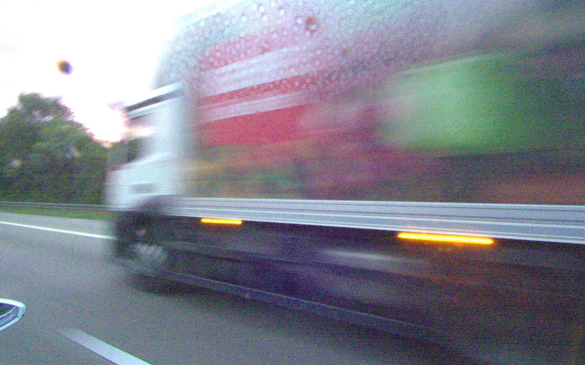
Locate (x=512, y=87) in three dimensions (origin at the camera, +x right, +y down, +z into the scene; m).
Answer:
(1.55, -0.65, 2.13)

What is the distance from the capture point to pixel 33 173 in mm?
32521

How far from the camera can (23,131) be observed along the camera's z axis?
106 feet

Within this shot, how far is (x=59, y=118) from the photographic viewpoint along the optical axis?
31511 mm

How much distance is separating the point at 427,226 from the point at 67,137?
33.9 m

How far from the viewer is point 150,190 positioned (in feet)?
15.2

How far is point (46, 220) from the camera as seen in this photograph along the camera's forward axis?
52.8 ft

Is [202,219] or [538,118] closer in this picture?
[538,118]

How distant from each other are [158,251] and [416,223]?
142 inches

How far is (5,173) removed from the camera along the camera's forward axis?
38.0 m

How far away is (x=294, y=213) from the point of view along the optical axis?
2989 millimetres

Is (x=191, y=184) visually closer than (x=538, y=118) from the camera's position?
No

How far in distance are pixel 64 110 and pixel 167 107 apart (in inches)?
1614

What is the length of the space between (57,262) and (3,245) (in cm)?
387

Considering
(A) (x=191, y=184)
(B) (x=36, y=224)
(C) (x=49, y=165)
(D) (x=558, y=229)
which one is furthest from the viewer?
(C) (x=49, y=165)

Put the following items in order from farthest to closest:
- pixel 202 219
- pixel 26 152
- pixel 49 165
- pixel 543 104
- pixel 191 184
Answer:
pixel 26 152
pixel 49 165
pixel 191 184
pixel 202 219
pixel 543 104

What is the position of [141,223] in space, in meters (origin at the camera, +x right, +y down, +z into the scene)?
(-2.33, 0.62, 4.65)

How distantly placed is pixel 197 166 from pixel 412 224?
2.80m

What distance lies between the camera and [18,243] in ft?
29.1

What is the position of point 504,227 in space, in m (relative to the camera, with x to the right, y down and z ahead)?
(1.42, 0.29, 2.02)

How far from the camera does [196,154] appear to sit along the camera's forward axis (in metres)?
4.05

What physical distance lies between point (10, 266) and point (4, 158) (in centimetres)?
4536

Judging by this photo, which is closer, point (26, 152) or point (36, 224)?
point (36, 224)
